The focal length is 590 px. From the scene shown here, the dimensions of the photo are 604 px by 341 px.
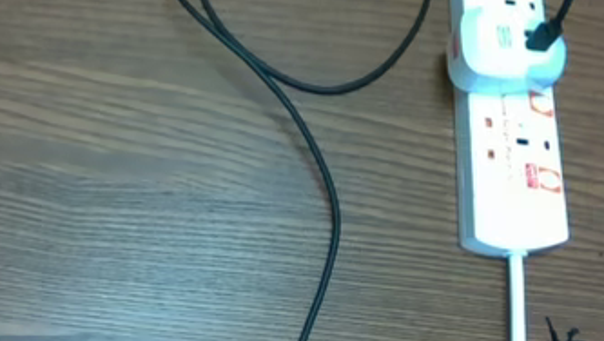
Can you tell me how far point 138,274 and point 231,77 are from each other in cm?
14.3

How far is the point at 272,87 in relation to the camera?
14.54 inches

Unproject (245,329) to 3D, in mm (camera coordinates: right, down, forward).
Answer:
(-33, 92, 344)

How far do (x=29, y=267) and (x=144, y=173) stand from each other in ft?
0.28

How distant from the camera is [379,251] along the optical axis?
37.2 cm

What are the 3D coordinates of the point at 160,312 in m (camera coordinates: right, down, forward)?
(-0.082, 0.082, 0.338)

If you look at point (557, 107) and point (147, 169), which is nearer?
point (147, 169)

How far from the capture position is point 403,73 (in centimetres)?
41.7

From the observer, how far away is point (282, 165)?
1.245 feet

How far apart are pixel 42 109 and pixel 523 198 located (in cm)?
30.7

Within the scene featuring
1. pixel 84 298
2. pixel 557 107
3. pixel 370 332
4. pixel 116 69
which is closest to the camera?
pixel 84 298

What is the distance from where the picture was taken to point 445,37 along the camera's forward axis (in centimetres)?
43.3

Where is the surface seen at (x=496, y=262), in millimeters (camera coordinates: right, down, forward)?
(123, 58, 383)

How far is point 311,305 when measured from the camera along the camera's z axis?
0.35 m

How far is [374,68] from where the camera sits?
415 mm

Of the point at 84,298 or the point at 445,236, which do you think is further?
the point at 445,236

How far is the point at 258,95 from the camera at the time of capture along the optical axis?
0.39 m

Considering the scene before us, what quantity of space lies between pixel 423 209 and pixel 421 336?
7.9 cm

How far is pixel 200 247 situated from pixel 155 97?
0.342 ft

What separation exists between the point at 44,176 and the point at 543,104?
1.065ft

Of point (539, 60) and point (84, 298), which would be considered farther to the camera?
point (539, 60)

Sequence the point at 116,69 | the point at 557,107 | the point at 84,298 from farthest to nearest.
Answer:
the point at 557,107 > the point at 116,69 > the point at 84,298

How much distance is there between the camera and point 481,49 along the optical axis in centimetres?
36.9
